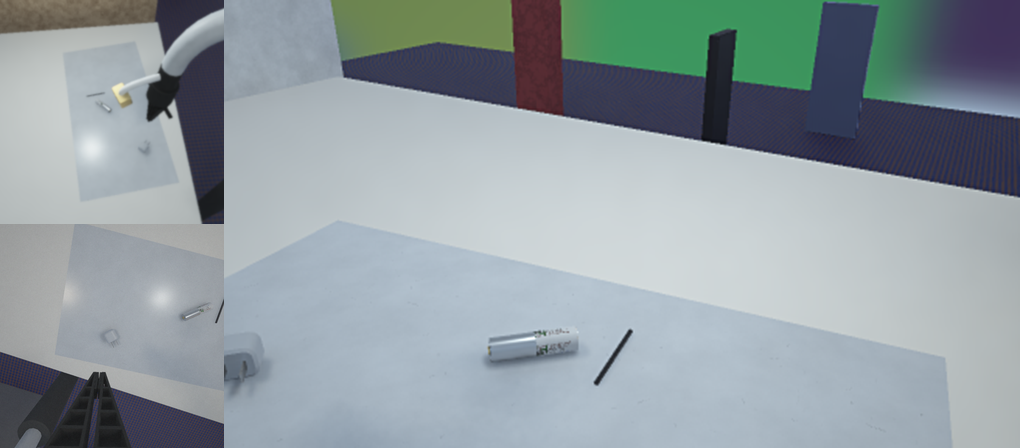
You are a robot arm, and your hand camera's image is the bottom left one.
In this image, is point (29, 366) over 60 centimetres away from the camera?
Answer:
Yes
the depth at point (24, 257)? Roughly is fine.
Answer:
31 centimetres
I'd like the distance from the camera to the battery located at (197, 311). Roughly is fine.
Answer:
32 centimetres
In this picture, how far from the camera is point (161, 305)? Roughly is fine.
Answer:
33 centimetres
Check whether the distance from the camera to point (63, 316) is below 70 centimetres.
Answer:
Yes
